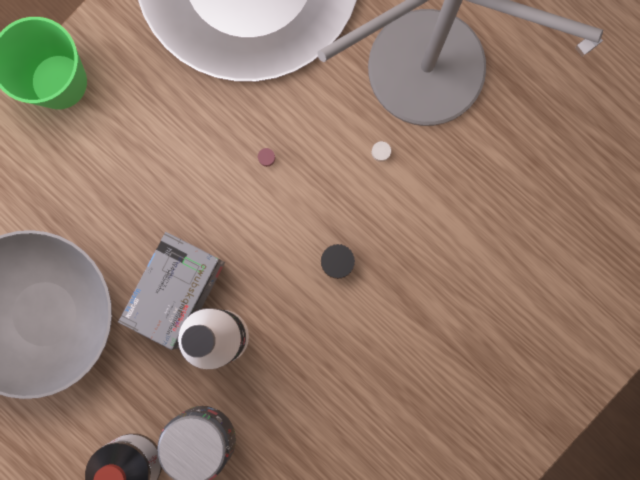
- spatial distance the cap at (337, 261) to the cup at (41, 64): 0.4 m
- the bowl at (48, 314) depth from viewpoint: 1.2 m
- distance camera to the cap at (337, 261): 1.2 m
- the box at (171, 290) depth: 1.1 m
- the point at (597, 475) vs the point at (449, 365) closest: the point at (449, 365)
